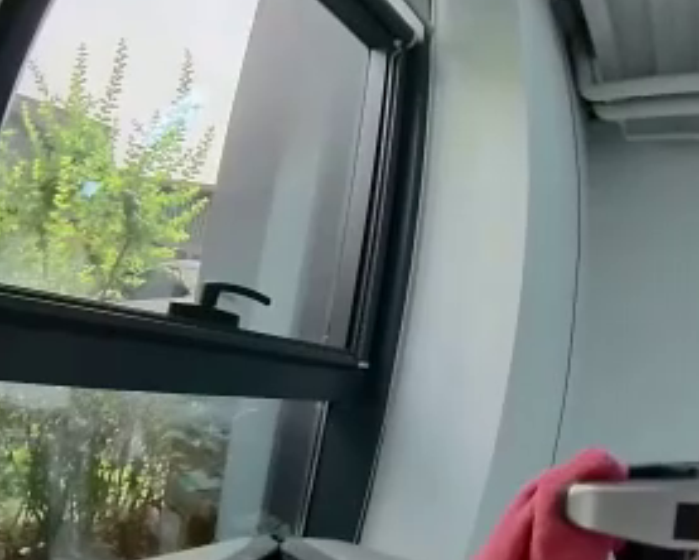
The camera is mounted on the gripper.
### Which is farther out, pixel x=147, y=198 or pixel x=341, y=430?
(A) pixel x=341, y=430
(B) pixel x=147, y=198
A

### Along the viewing direction, how far away is pixel x=458, y=543?
(A) 0.30 metres
(B) 0.59 metres
(C) 0.15 metres
B

### Measure pixel x=377, y=243 to pixel x=341, y=430, straight line.
(A) 0.86 metres
(B) 0.39 metres
B

### More than 2 metres between the camera and pixel x=458, y=437?
(A) Yes
(B) No
B

### Pixel x=377, y=243 — depth?
(A) 1.57 metres
(B) 0.79 metres
B

### How far does pixel x=528, y=132 lie from the point of view of this shot?
(A) 0.73 metres
(B) 4.70 metres
(C) 1.36 metres
(D) 2.52 metres
A

### Depth to pixel x=455, y=44, please.
(A) 0.87 metres
(B) 1.55 metres
A

